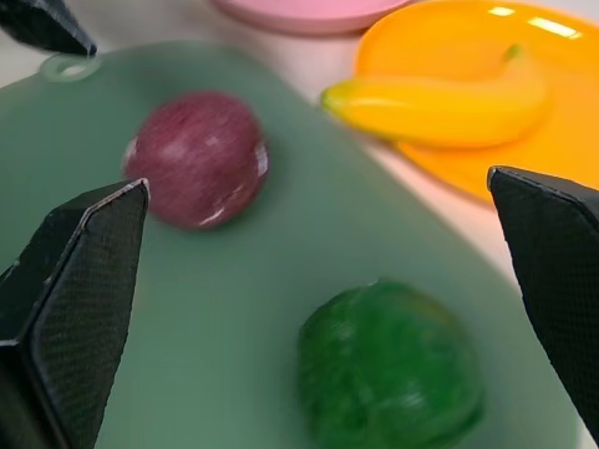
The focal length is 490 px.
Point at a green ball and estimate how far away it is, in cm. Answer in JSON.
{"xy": [389, 387], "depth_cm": 13.0}
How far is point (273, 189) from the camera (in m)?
0.247
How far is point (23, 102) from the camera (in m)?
0.286
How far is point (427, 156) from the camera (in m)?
0.258
